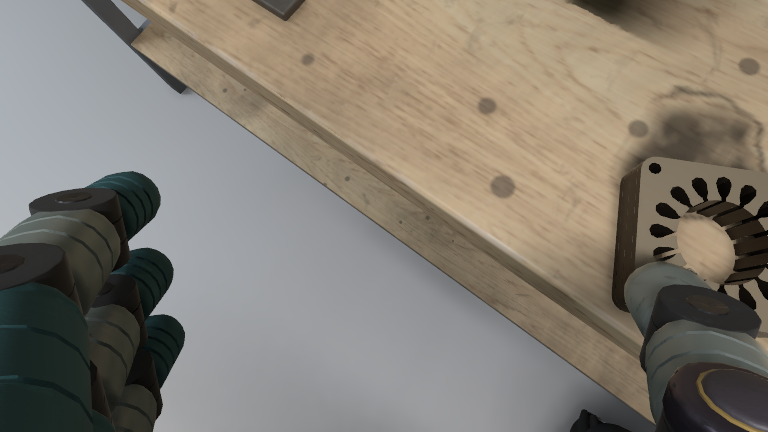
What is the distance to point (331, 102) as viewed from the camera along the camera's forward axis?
0.904ft

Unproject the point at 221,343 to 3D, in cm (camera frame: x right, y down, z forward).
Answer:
(-42.8, 33.5, 113.6)

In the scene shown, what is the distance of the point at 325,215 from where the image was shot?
3.942ft

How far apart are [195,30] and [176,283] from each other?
104.0 centimetres

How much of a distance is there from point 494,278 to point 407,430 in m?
0.46

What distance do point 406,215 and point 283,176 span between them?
474 mm

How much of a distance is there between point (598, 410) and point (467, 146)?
1.02m

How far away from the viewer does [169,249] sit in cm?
121.4

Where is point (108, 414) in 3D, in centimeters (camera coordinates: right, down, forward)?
(-8.1, 5.8, 12.6)

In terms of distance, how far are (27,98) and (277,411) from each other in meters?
1.27

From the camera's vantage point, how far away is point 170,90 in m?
1.35

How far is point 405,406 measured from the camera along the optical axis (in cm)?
106.0

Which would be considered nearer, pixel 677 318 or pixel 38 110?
pixel 677 318

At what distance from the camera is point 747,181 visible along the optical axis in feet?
0.71

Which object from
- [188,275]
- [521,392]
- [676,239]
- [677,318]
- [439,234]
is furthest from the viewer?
[188,275]

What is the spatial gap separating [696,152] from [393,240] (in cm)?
93.8

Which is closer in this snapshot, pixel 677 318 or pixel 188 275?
pixel 677 318

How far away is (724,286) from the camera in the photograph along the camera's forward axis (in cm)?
20.6

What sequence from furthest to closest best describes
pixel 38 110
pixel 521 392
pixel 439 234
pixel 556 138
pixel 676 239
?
pixel 38 110
pixel 521 392
pixel 439 234
pixel 556 138
pixel 676 239

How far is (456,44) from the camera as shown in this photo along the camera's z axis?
0.28m

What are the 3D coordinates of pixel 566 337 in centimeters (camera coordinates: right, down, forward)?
(35.5, 23.7, 84.0)

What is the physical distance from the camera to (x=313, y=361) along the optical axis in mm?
1105

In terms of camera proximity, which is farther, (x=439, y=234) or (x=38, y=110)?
(x=38, y=110)
